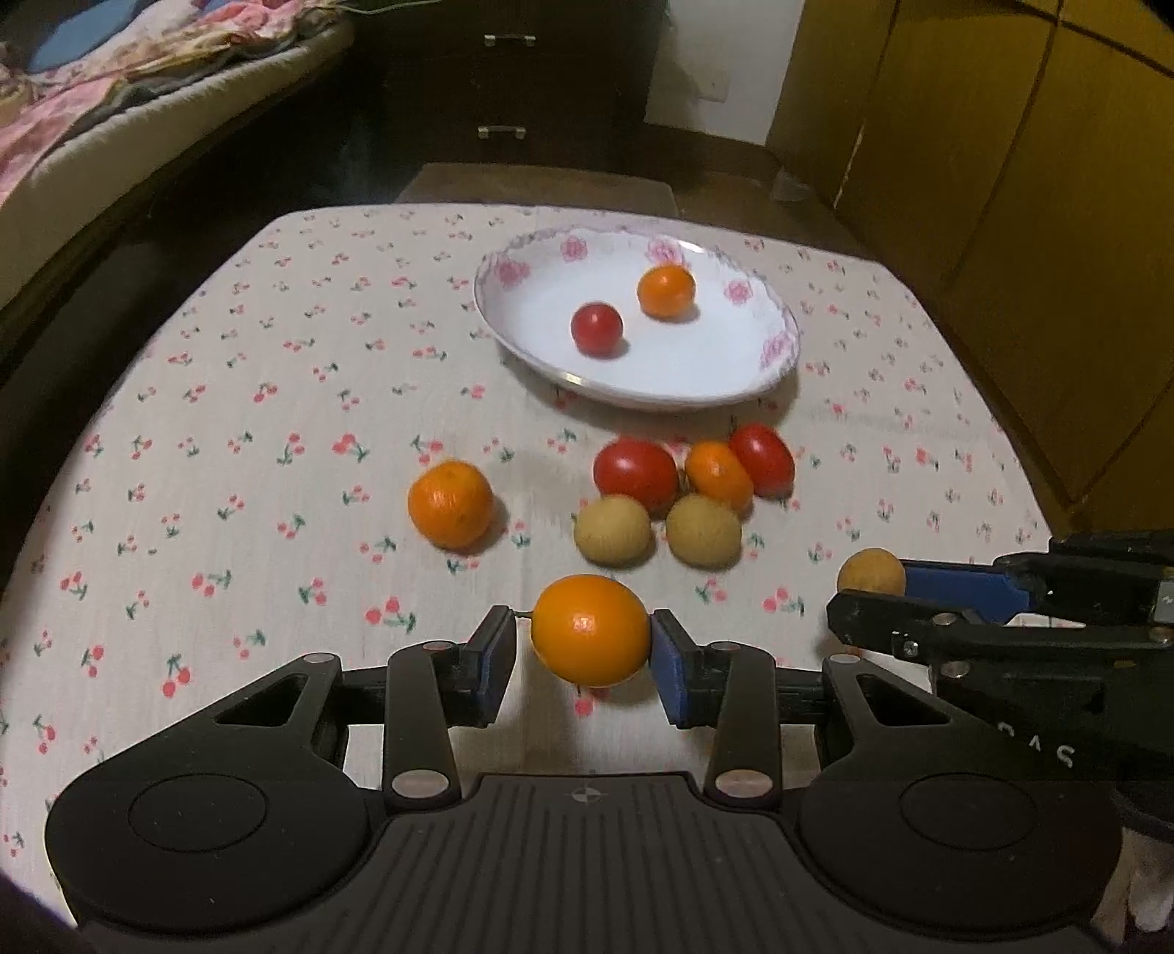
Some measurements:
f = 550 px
how wide is the cherry tomato, more than 1.5 cm? Yes or no?
Yes.
Tell me how far into the scene the white flowered plate sits, measured from the camera. In centimetres, please. Use a full sentence.
From the lens, the white flowered plate is about 30.8 cm away.
Which object has the greater depth, the mandarin or the small orange? Use a full sentence.
Comparing the mandarin with the small orange, the object at greater depth is the small orange.
What's the distance from my viewpoint to the cherry-print cloth, in centimetres? Use a full sentence.
The cherry-print cloth sits 22.8 cm from the camera.
